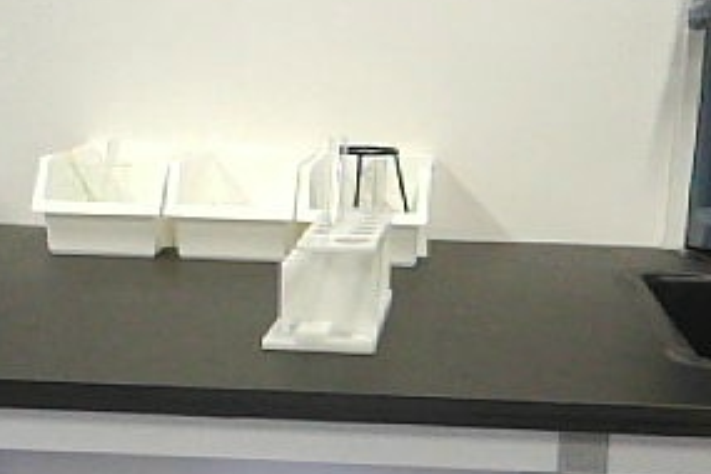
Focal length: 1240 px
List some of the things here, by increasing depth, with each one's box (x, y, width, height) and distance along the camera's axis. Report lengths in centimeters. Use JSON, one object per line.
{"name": "white plastic bin", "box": [297, 152, 137, 115], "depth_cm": 145.4}
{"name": "white plastic bin", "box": [32, 140, 140, 117], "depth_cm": 154.6}
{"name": "white plastic bin", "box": [165, 147, 139, 115], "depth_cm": 166.9}

